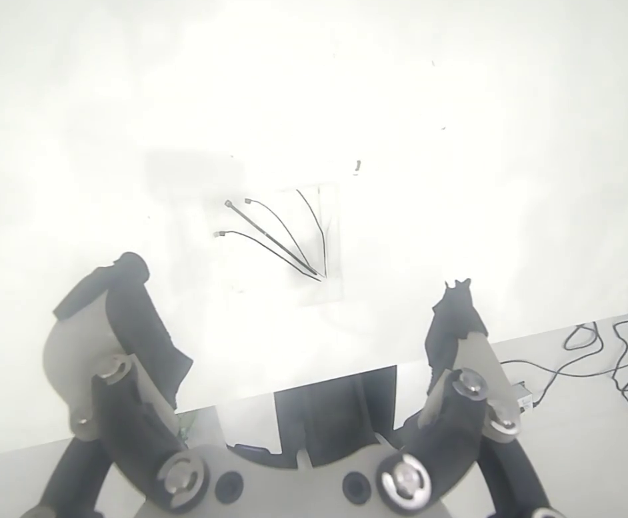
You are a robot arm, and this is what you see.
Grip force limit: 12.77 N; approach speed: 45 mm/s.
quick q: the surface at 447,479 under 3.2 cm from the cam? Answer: No.
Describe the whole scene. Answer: A bright white surface fills most of the view, with several thin dark zip ties fanned out near the middle on what looks like a clear bag or sheet. Two dark gripper jaws with grey linkages reach in from the bottom. Dark cables lie at the right edge, beyond the white surface.
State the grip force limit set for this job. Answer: The grip force limit is 12.77 N.
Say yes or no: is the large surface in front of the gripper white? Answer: Yes, it is white.
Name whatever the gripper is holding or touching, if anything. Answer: Nothing; the jaws are open and empty.
